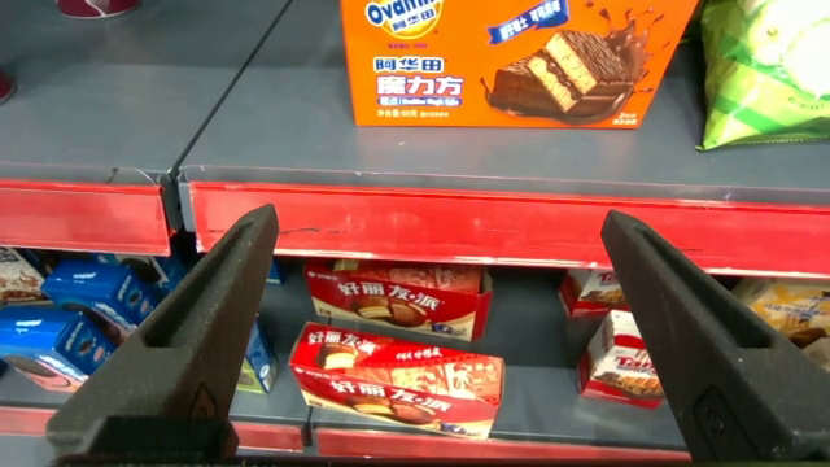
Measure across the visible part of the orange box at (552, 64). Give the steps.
Physical size: about 17.8 cm
Endpoints: (346, 64), (667, 64)
Apparent size = 667 - 346 = 321 px
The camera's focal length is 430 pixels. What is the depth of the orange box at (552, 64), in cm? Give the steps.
Depth = focal length * physical size / apparent size = 430 * 17.8 / 321 = 23.8 cm
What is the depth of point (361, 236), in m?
0.243
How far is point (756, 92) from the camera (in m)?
0.238
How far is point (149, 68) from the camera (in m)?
0.325
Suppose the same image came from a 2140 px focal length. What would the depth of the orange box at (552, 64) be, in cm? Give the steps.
Depth = focal length * physical size / apparent size = 2140 * 17.8 / 321 = 118.7 cm
